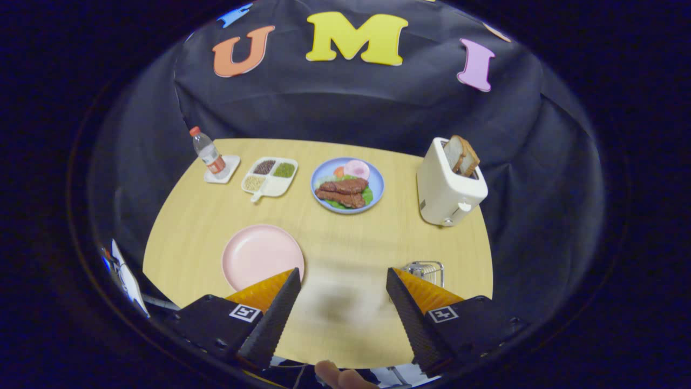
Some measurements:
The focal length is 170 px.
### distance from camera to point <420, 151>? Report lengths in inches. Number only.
29.4

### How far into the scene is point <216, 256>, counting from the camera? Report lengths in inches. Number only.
13.0

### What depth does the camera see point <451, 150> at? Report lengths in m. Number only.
0.384

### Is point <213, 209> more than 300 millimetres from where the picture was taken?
Yes

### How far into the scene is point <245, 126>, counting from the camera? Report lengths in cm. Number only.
66.6

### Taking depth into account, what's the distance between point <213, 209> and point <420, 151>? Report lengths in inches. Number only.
34.6

